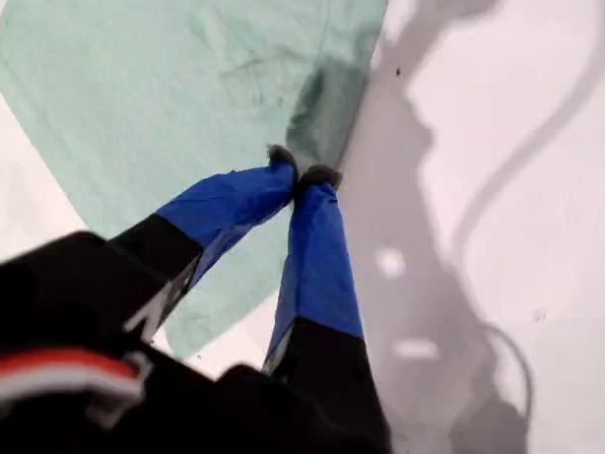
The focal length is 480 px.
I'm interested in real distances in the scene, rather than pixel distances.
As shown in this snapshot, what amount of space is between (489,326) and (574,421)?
0.203 ft

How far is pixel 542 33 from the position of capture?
22.6 centimetres

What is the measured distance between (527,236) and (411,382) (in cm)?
11.0

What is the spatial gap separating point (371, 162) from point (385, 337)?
0.107 m

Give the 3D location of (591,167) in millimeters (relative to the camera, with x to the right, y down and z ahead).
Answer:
(135, -28, 229)

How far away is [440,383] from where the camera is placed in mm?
283

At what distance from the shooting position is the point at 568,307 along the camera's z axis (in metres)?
0.247

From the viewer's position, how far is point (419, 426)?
0.960ft

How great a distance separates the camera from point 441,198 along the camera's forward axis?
0.261 meters

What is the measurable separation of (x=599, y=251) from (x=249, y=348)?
0.221m

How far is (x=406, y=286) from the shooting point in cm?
28.4

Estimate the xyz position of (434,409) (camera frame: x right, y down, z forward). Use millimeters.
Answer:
(77, 107, 287)

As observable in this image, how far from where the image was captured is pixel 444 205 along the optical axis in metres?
0.262

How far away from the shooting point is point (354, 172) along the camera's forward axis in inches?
10.97

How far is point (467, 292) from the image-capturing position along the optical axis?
0.882 ft

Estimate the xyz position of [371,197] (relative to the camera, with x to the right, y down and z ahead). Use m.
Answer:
(0.040, -0.017, 0.278)

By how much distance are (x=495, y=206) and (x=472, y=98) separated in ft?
0.182

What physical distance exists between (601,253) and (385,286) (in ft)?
0.362
